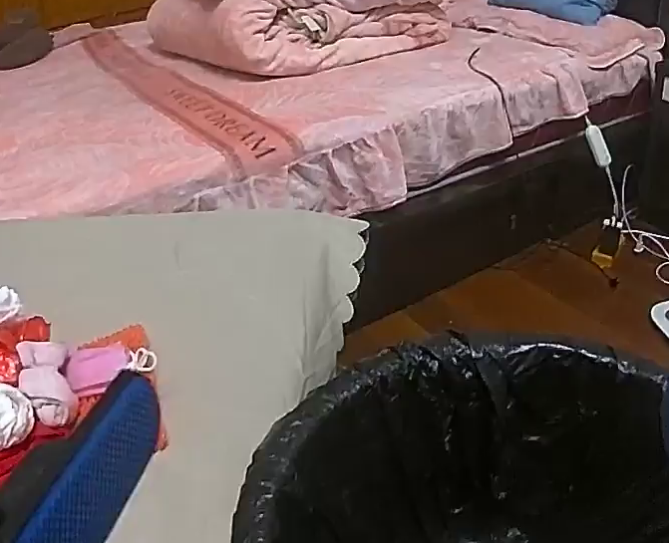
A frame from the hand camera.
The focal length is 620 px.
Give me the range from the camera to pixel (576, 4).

1550 mm.

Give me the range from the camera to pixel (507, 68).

1354 mm.

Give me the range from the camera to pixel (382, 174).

1162 mm.

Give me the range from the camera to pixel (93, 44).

1910 mm.

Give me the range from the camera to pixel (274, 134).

1078 mm.

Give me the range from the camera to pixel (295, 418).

374 mm.

